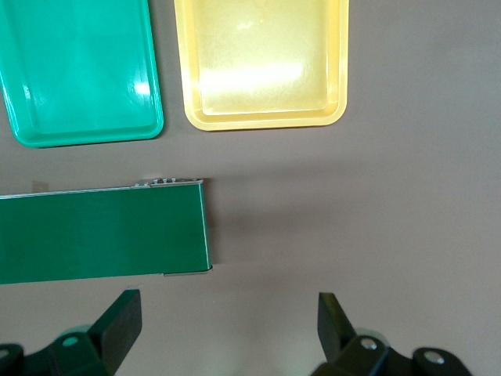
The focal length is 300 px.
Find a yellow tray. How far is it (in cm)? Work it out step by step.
Pixel: (261, 63)
Edge pixels: (181, 65), (347, 65)
Apparent span = 347 - 181 = 166 px
Actual span ≈ 26.5 cm
Distance = focal length * actual span / apparent span = 300 * 26.5 / 166 = 47.9 cm
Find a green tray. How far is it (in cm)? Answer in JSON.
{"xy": [79, 70], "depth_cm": 50.2}
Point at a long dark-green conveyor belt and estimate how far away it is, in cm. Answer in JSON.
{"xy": [102, 235], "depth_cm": 49.5}
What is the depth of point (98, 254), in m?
0.50
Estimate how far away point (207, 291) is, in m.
0.60
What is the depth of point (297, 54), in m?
0.50
